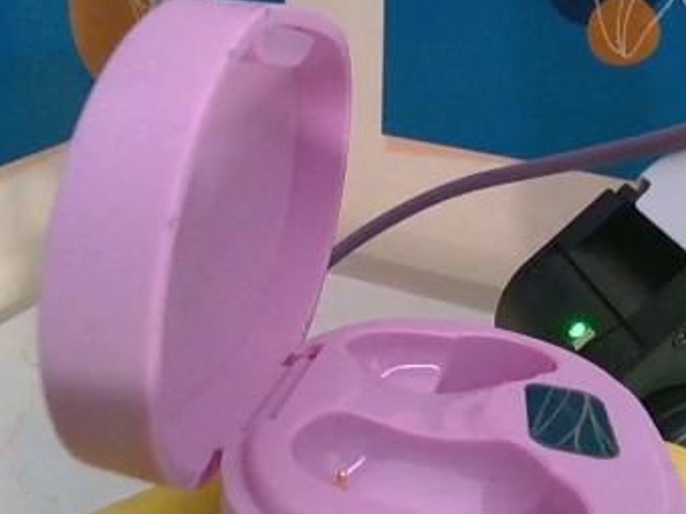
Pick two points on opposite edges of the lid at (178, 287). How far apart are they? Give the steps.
Actual size ≈ 3.9 cm
Opposite edges: (138, 476), (240, 3)
Size in pixels = √((240 − 138)² + (476 − 3)²) = 484 px
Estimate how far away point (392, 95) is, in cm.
78.7
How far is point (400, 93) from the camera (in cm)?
78.2
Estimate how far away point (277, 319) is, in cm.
9.4
